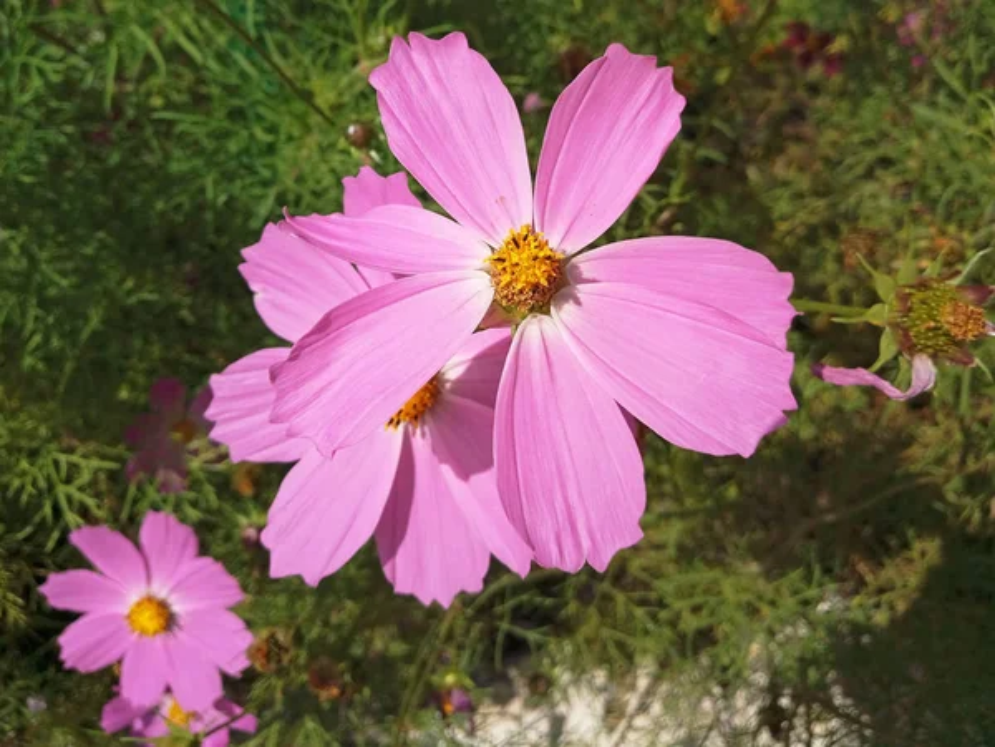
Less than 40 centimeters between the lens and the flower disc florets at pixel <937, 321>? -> yes
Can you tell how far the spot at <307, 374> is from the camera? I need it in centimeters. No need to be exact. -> 17 centimeters
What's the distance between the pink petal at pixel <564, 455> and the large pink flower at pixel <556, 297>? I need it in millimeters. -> 24 millimeters
